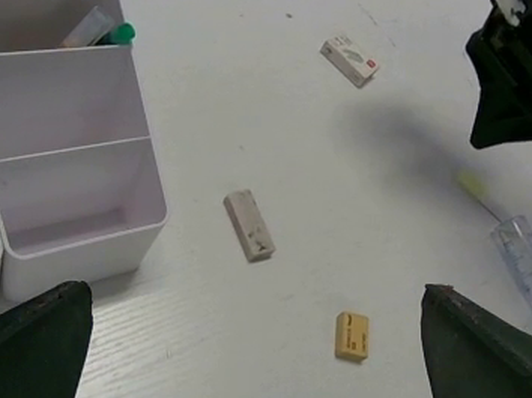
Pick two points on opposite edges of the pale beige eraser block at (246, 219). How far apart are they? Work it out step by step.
True size ~ 5.8 cm
Opposite edges: (234, 191), (263, 258)
Size in the image = sqrt((263 - 234)**2 + (258 - 191)**2) = 73 px
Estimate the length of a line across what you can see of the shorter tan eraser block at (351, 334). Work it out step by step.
True size ~ 3.6 cm
Opposite edges: (350, 360), (353, 312)
Size in the image = sqrt((353 - 350)**2 + (360 - 312)**2) = 48 px
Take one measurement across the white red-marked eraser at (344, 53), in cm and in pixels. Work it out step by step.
True size ~ 5.8 cm
Opposite edges: (328, 39), (371, 79)
Size in the image = sqrt((371 - 328)**2 + (79 - 39)**2) = 59 px
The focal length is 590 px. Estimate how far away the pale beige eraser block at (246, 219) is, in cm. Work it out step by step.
Distance = focal length * true size / size in the image = 590 * 5.8 / 73 = 46.9 cm
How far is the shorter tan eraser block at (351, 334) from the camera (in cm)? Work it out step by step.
Distance = focal length * true size / size in the image = 590 * 3.6 / 48 = 44.2 cm
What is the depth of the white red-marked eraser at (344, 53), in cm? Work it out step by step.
Distance = focal length * true size / size in the image = 590 * 5.8 / 59 = 58.0 cm
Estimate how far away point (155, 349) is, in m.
0.387
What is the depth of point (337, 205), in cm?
50.8
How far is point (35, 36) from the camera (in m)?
0.358
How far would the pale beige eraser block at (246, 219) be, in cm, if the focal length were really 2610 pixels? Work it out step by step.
Distance = focal length * true size / size in the image = 2610 * 5.8 / 73 = 207.4 cm
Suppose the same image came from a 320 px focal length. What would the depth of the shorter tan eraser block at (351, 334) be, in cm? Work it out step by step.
Distance = focal length * true size / size in the image = 320 * 3.6 / 48 = 24.0 cm
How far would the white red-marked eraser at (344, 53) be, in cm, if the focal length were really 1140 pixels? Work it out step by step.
Distance = focal length * true size / size in the image = 1140 * 5.8 / 59 = 112.1 cm
